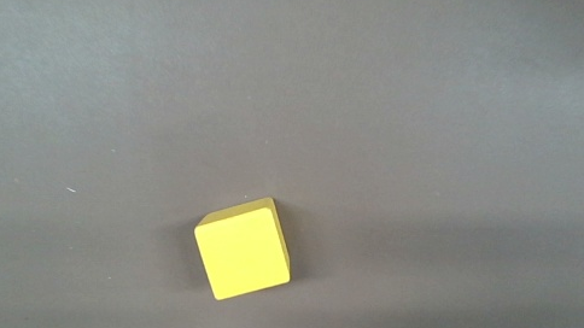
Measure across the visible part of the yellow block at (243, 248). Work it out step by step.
True size ≈ 5.1 cm
Edges: (202, 259), (283, 238)
Size in the image = √((283 − 202)² + (259 − 238)²) = 84 px
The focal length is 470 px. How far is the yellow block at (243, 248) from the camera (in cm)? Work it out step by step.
Depth = focal length × true size / size in the image = 470 × 5.1 / 84 = 28.5 cm
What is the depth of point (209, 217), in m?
0.311
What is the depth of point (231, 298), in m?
0.340
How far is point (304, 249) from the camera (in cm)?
33.1
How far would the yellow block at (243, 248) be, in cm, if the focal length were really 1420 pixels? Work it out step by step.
Depth = focal length × true size / size in the image = 1420 × 5.1 / 84 = 86.2 cm
